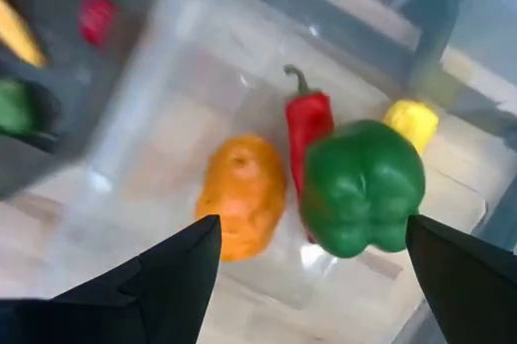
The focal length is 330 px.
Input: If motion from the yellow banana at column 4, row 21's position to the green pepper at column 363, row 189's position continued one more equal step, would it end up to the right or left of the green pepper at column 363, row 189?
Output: right
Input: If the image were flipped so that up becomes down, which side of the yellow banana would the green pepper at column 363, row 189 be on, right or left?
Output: right
